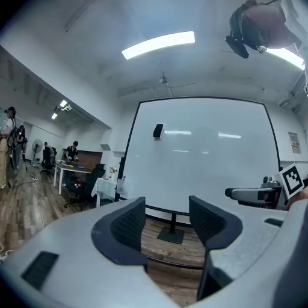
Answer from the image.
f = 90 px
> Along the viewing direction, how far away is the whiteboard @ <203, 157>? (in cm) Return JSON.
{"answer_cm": 53.5}
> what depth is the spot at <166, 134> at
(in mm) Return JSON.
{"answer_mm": 666}
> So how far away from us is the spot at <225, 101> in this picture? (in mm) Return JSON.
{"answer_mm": 564}
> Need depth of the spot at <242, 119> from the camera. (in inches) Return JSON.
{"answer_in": 19.0}
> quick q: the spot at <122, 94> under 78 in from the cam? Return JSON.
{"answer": false}
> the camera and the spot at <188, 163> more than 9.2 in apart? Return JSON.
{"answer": true}
